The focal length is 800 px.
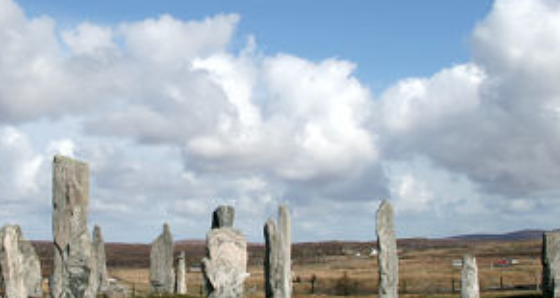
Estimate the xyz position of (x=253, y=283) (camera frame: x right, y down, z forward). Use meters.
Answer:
(-2.12, 10.41, 61.53)

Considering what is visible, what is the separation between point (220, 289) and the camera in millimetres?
27311

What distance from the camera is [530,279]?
59553 mm

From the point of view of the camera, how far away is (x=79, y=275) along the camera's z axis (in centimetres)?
2532

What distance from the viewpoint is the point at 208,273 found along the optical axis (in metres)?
27.3

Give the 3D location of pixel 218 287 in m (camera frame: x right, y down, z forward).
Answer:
(-2.13, 4.76, 27.29)

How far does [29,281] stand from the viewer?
97.4 feet

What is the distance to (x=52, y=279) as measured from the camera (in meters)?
25.7

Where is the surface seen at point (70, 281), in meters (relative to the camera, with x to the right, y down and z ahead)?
(-6.76, 4.28, 25.22)

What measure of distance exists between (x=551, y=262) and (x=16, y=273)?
870 inches

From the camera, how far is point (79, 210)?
2654cm

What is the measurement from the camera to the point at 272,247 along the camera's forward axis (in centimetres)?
3293

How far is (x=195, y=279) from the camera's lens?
215 ft
